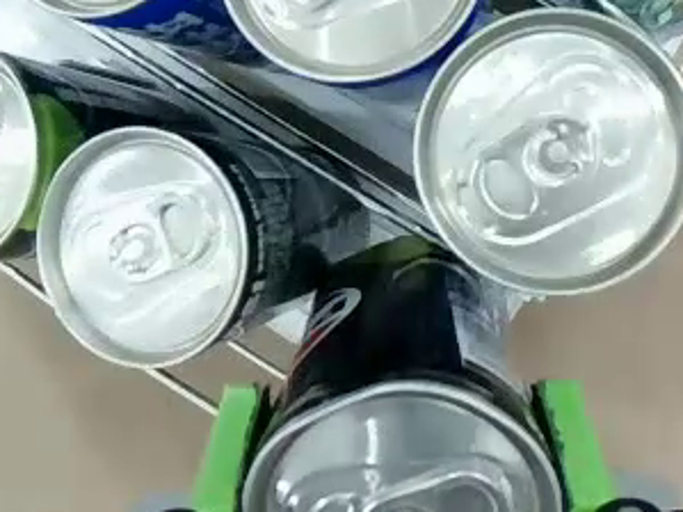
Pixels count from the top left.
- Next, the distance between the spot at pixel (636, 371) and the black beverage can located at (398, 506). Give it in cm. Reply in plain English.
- The distance of the spot at pixel (636, 371) from the black beverage can located at (398, 506) is about 19.3cm.
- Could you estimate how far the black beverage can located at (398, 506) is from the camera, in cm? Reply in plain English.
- The black beverage can located at (398, 506) appears at a camera distance of 11.9cm.
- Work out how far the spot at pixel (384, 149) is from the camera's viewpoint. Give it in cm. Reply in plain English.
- The spot at pixel (384, 149) has a depth from the camera of 28.2cm.
